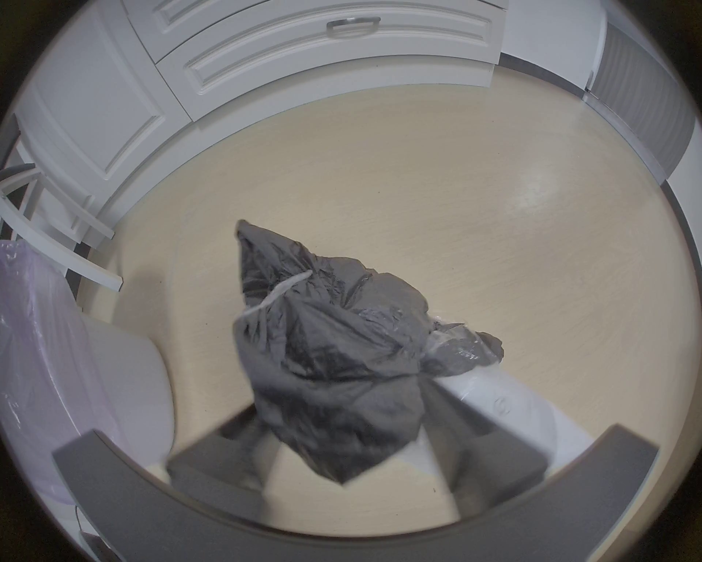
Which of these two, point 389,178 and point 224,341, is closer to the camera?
point 224,341

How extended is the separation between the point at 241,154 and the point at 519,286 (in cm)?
47.5

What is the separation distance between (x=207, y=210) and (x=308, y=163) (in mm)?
178

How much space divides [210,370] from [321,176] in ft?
0.857

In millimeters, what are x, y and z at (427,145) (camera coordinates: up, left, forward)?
(193, -111, 224)

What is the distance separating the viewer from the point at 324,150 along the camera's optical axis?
0.249 meters

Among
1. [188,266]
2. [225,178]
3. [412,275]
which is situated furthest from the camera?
[225,178]

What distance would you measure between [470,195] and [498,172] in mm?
78

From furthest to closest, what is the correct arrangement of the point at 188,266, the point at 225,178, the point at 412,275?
the point at 225,178 → the point at 188,266 → the point at 412,275

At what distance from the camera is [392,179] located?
0.206 meters

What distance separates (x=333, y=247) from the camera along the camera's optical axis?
0.183 metres

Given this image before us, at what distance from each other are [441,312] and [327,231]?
13.3 cm

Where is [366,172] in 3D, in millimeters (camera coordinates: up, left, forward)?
(134, -20, 216)

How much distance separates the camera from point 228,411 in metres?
0.140

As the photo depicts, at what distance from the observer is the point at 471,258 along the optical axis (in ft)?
0.520

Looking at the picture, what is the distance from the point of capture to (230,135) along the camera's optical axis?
357 mm

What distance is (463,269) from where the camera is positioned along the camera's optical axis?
0.156 m

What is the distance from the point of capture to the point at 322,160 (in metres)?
0.240

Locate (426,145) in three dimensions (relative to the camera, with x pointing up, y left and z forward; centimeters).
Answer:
(19.3, -10.8, 22.5)

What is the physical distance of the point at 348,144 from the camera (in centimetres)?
24.7

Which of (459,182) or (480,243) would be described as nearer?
(480,243)

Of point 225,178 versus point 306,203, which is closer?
point 306,203

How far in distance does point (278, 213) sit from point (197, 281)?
0.137m
